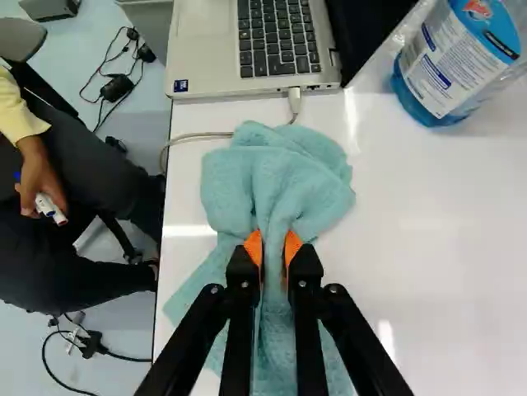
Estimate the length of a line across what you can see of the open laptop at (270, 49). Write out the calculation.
Real span ≈ 25.7 cm
Edge pixels: (168, 49), (375, 49)
Apparent span = 375 - 168 = 207 px
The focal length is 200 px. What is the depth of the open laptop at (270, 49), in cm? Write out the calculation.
Distance from the camera = focal length × real span / apparent span = 200 × 25.7 / 207 = 24.8 cm
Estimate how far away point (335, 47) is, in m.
0.259
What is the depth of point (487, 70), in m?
0.161
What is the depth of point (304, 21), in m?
0.268
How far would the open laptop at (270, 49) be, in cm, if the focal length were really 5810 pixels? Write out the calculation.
Distance from the camera = focal length × real span / apparent span = 5810 × 25.7 / 207 = 721.3 cm
